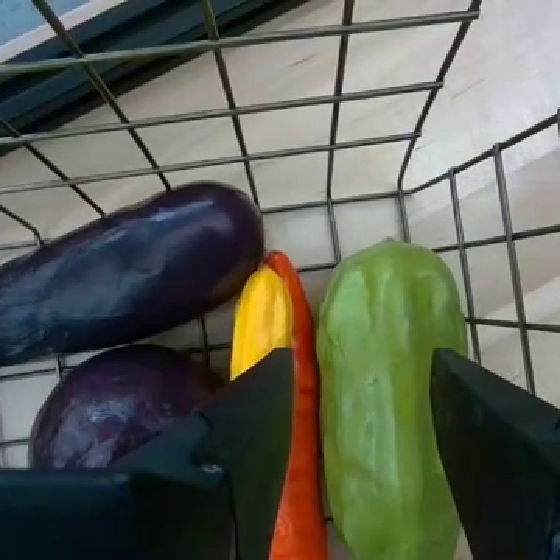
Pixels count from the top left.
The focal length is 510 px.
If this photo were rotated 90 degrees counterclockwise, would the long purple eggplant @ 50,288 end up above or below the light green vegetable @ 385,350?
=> below
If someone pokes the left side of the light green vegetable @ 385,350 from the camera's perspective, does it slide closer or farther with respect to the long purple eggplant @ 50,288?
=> farther
